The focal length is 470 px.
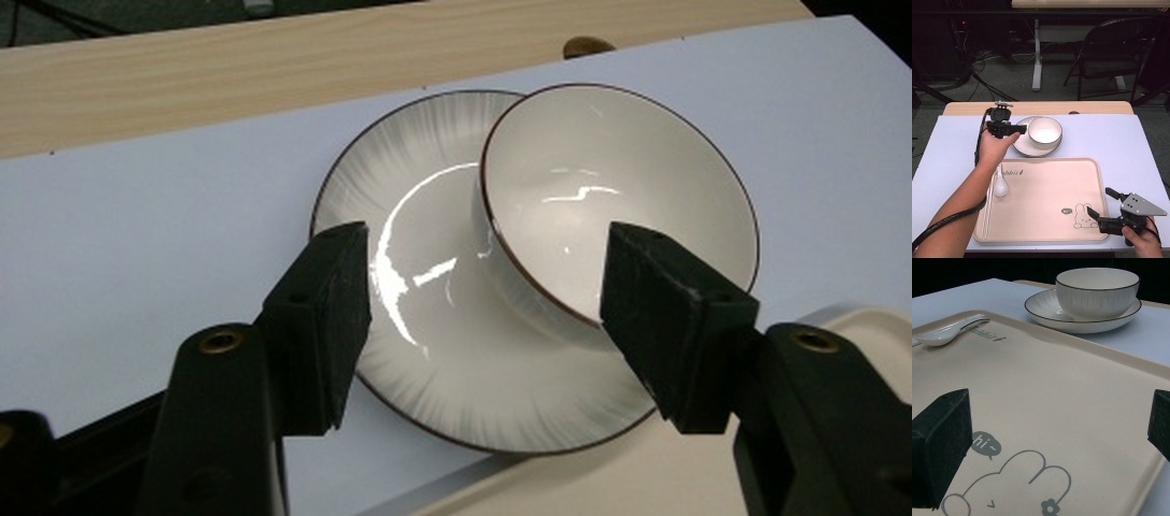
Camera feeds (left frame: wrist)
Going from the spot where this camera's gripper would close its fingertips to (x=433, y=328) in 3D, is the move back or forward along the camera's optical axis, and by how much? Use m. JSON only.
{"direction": "forward", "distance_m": 0.101}

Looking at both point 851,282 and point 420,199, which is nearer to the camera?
point 420,199

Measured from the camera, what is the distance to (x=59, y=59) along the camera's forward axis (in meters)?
0.28

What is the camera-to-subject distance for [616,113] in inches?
8.22

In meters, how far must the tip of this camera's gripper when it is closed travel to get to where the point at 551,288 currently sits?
0.12

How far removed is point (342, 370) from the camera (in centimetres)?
8.3

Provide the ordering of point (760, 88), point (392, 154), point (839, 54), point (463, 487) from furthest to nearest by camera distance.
point (839, 54), point (760, 88), point (392, 154), point (463, 487)

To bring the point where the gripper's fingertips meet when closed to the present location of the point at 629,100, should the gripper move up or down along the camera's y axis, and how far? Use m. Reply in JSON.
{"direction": "up", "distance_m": 0.077}

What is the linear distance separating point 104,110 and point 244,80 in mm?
80

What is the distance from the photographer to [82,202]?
0.732ft

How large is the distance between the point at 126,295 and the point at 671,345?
22.5 cm

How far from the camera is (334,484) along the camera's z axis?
0.19m

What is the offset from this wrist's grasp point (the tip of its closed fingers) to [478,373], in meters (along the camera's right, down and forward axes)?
(0.000, 0.044, 0.096)

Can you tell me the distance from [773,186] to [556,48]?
0.18 metres

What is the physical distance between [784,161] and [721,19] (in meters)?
0.17

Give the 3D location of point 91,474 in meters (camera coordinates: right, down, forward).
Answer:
(-0.048, 0.028, 0.061)

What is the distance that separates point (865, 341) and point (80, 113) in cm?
46.0

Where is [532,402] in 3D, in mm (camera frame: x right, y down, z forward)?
(33, 63, 204)

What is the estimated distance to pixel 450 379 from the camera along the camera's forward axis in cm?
20.5

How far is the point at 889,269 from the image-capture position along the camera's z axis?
28.2 centimetres

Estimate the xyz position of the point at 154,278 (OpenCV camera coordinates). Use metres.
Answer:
(-0.139, 0.009, 0.213)

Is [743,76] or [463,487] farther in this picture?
[743,76]

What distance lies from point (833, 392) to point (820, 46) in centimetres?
43.6

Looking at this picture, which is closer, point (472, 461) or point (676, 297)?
point (676, 297)

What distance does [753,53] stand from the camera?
1.147 feet

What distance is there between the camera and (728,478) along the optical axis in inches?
8.24

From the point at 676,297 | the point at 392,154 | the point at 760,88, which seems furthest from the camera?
the point at 760,88
